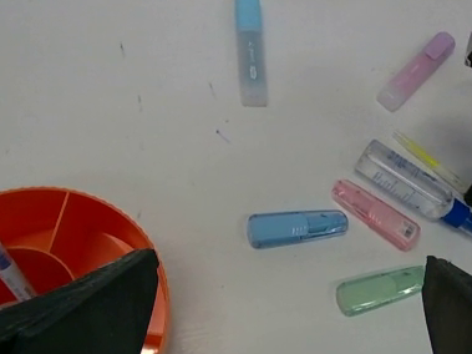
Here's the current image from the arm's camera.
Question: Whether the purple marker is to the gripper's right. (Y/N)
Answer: Y

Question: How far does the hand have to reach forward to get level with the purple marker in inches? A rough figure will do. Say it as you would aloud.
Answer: Fourteen inches

